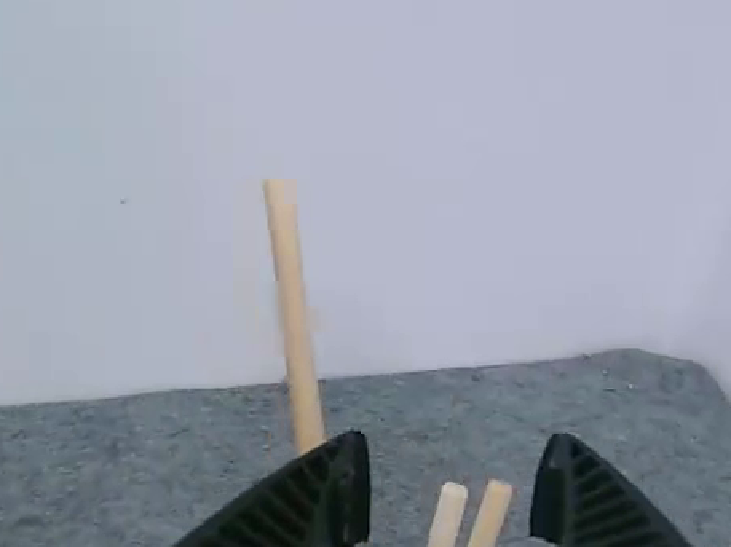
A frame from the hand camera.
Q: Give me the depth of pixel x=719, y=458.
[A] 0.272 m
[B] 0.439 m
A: B
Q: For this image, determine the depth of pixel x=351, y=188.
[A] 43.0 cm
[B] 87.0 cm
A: A
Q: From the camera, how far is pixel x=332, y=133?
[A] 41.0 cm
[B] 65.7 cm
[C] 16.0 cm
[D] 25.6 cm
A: A
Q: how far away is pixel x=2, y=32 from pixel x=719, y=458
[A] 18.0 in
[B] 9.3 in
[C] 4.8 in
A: A
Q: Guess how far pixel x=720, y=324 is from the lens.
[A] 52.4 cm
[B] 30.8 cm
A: A
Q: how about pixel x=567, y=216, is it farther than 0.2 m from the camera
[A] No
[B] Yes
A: B
